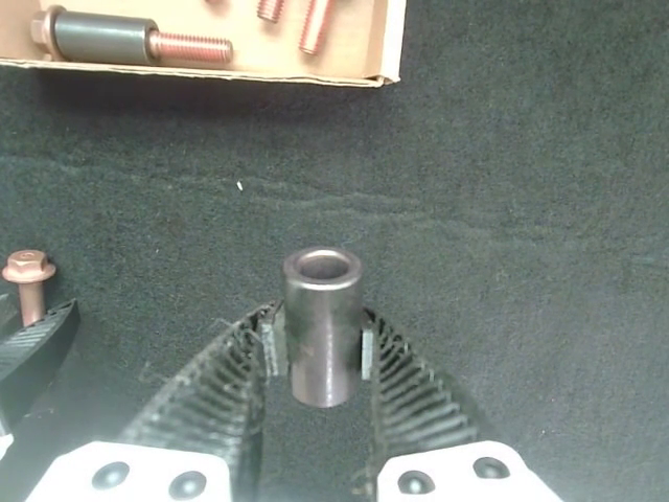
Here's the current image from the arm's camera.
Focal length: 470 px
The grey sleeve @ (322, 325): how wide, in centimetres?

About 1.9 centimetres, judging by the image.

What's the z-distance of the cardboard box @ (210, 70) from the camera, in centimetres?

It's about 17.8 centimetres away.

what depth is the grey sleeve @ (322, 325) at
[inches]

Roughly 4.5 inches.

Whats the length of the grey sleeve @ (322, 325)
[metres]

It's 0.042 metres long.

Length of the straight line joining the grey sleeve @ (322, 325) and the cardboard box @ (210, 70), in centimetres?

About 11.5 centimetres apart.

